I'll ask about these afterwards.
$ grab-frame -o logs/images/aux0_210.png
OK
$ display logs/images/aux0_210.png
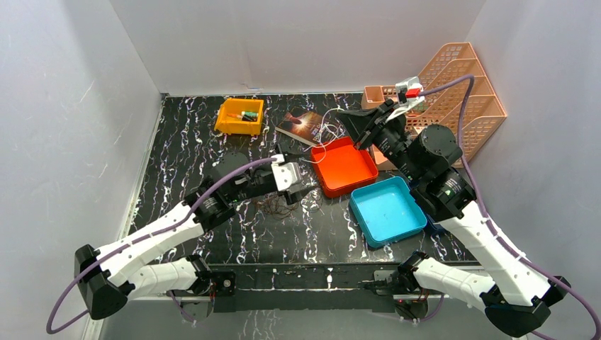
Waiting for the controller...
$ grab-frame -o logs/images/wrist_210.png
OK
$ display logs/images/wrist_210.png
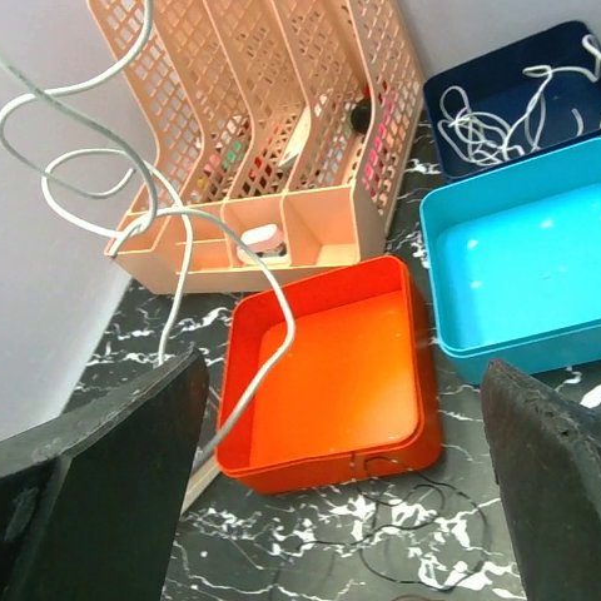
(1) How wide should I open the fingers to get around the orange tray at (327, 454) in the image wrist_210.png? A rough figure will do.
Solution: 20 cm
